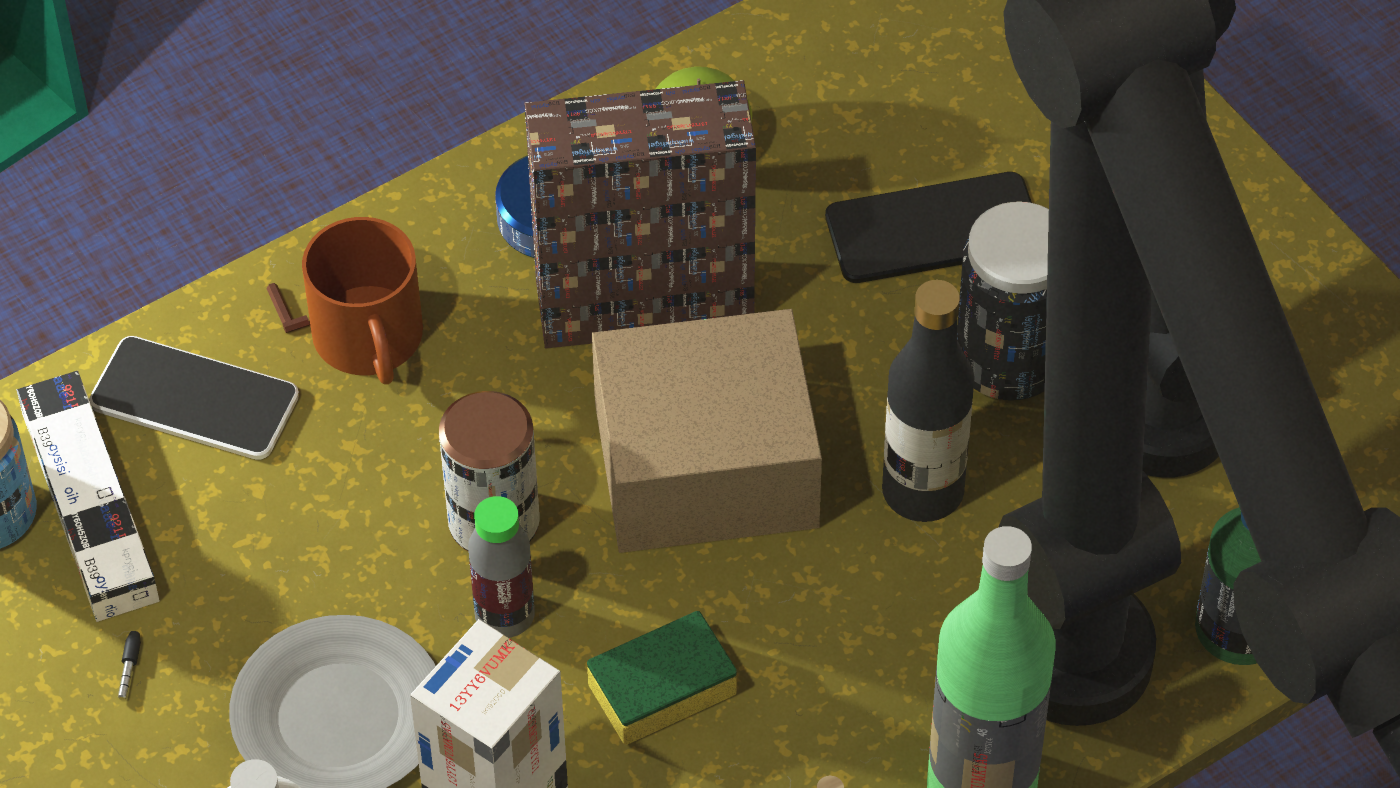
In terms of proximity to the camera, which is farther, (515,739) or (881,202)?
(881,202)

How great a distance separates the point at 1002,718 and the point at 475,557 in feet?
1.297

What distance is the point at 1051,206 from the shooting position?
236.5 cm

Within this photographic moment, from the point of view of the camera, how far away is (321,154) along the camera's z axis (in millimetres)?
3862

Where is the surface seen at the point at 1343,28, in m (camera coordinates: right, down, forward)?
(0.652, -0.370, 3.950)

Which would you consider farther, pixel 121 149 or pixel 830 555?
pixel 121 149

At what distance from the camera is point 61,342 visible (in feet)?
12.236

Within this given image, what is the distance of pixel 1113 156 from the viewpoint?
224.5 centimetres

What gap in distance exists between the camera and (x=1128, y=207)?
2250 mm

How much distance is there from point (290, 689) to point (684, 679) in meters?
0.278

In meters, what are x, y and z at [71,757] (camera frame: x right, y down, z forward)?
(-0.437, 0.253, 2.710)

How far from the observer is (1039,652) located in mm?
2519

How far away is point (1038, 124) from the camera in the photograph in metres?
3.034

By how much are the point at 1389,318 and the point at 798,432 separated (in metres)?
0.485

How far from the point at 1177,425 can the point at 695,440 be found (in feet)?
1.165

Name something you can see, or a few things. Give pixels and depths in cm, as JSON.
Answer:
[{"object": "plate", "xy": [331, 703], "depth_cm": 272.9}, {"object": "box", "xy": [706, 430], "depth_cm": 275.8}]

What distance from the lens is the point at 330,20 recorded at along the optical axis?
3963mm

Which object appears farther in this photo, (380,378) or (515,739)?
(380,378)
